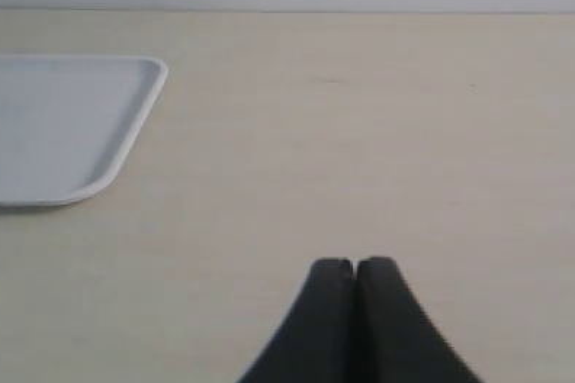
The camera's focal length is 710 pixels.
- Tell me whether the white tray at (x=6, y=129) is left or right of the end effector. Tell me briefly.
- Left, judging by the image.
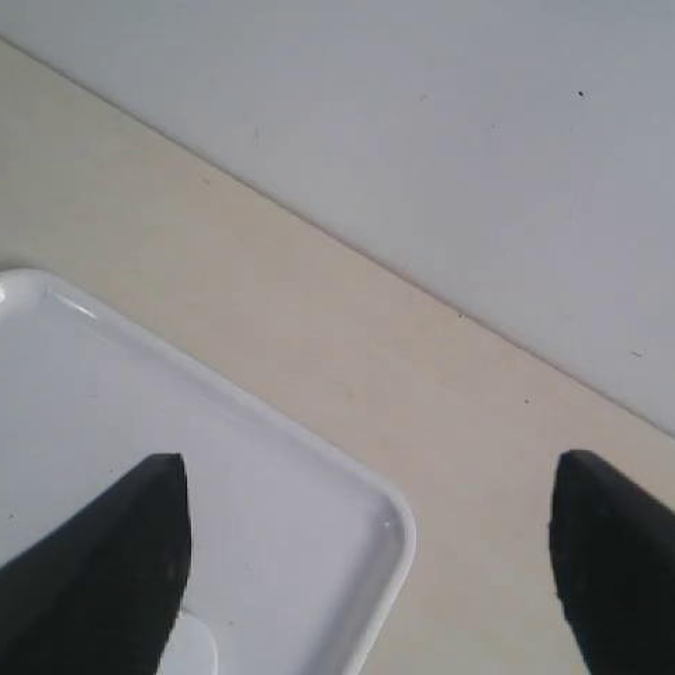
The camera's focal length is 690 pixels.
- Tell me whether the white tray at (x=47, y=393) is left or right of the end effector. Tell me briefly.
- Left, judging by the image.
